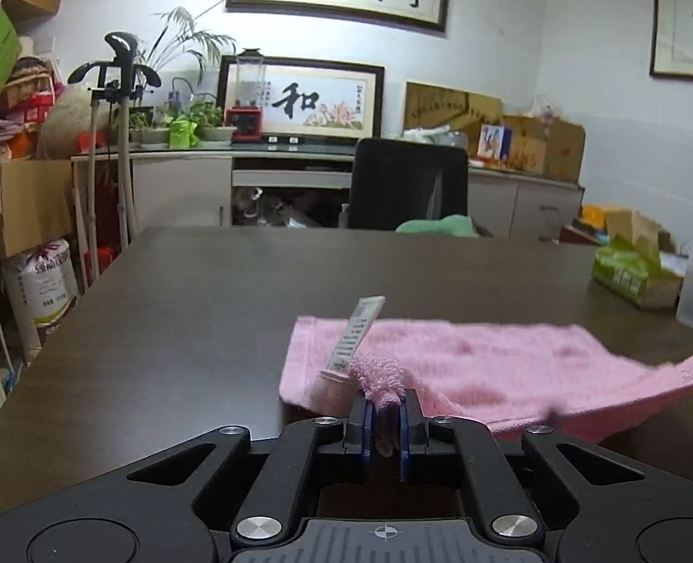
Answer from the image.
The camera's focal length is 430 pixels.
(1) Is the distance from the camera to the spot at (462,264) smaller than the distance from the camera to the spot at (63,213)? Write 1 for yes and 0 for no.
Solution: 1
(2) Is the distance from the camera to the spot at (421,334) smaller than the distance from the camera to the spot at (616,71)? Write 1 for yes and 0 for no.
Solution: 1
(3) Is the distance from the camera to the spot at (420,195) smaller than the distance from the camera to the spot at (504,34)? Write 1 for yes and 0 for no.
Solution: 1
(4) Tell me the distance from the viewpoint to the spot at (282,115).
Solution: 2.10m.
